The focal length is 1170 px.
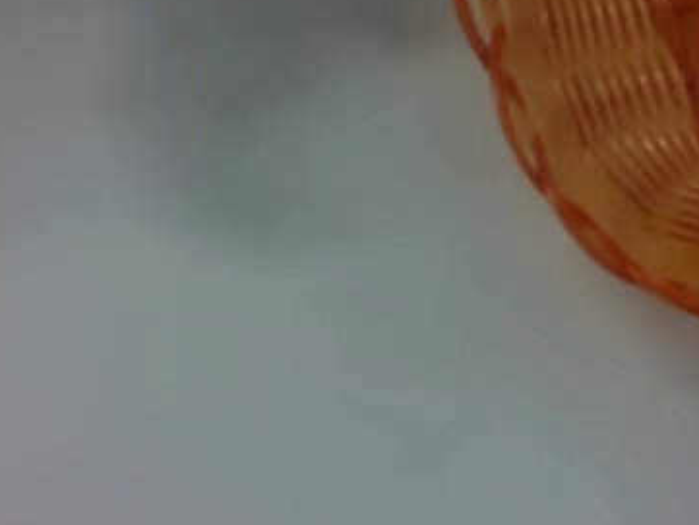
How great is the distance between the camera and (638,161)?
0.294 metres

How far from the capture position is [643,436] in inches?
11.11

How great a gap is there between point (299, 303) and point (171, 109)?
64 millimetres

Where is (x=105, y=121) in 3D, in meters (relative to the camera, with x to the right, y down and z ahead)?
(-0.065, -0.038, 0.318)

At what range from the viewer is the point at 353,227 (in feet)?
0.995

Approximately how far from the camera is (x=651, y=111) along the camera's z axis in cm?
29.8

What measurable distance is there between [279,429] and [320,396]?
13 mm

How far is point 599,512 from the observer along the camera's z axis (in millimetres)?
279

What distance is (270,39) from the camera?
0.319 m

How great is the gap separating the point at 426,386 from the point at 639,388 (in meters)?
0.052

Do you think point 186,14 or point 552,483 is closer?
point 552,483

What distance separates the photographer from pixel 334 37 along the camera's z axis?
1.042 ft

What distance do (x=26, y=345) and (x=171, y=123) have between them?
6.9cm

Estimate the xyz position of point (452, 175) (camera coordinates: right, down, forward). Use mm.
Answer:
(27, -23, 304)

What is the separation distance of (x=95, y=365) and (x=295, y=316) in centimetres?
5.2

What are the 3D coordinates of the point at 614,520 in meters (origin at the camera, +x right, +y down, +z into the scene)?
(0.064, 0.062, 0.278)

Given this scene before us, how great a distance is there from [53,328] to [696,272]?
0.161 meters

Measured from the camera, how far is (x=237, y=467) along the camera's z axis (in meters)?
0.290

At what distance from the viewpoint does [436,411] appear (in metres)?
0.289
